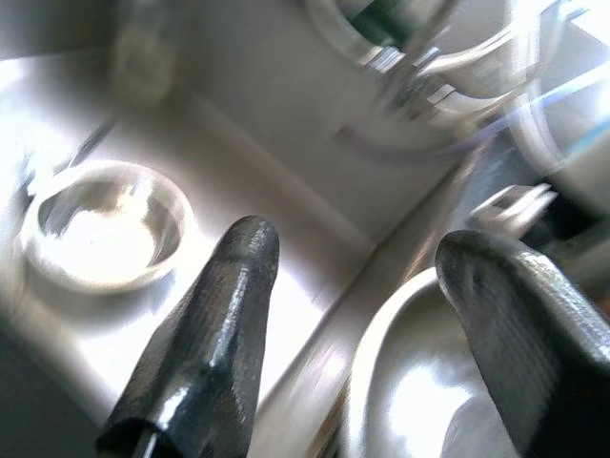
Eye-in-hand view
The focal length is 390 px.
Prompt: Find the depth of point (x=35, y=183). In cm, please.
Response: Around 41.8 cm.

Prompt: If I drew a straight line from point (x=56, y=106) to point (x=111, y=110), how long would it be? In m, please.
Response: Estimated: 0.064 m.

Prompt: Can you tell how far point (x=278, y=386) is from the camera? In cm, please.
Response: 37.7 cm.

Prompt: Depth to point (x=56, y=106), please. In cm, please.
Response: I'd estimate 49.4 cm.

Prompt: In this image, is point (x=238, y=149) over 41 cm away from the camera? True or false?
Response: True

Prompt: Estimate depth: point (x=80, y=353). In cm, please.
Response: Somewhere near 33.8 cm.

